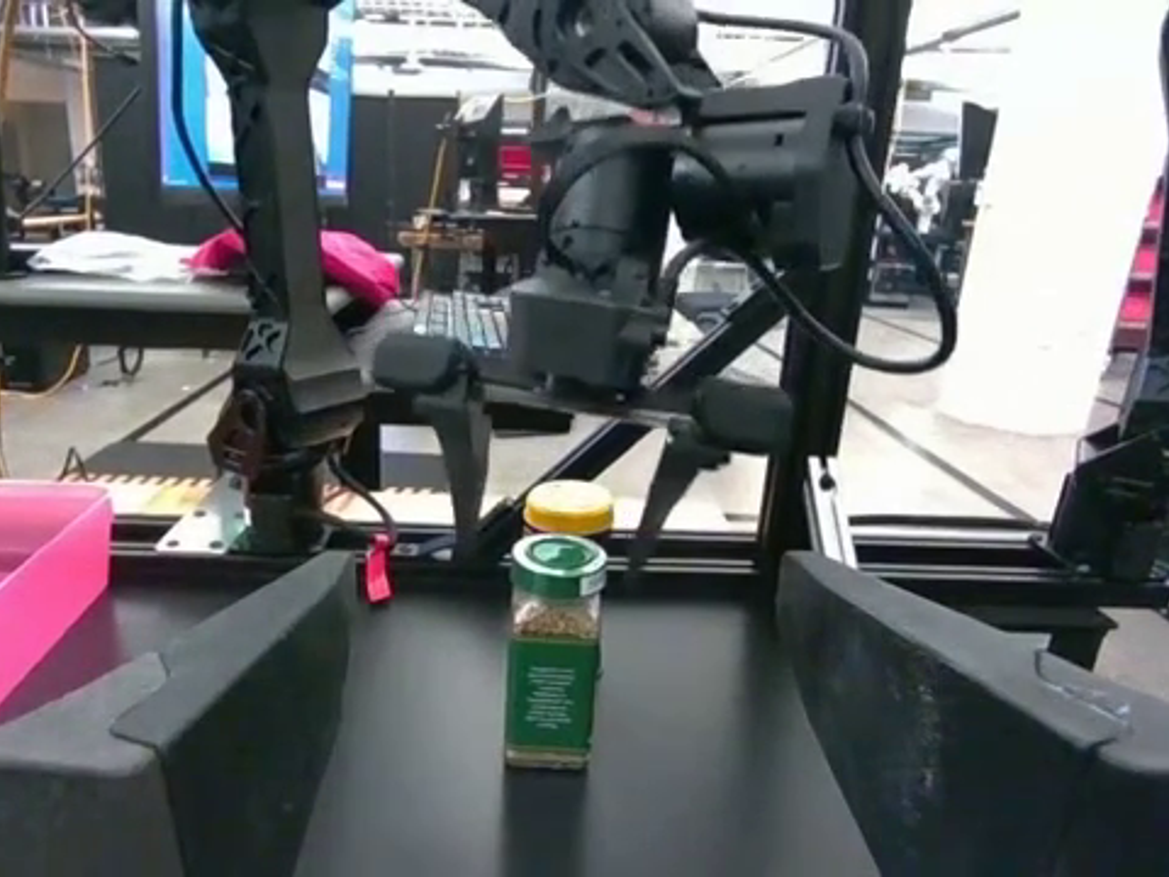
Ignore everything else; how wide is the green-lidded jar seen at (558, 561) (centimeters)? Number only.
4.0

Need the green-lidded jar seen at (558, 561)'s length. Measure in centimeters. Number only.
11.3

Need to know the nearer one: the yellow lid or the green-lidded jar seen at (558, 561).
green-lidded jar

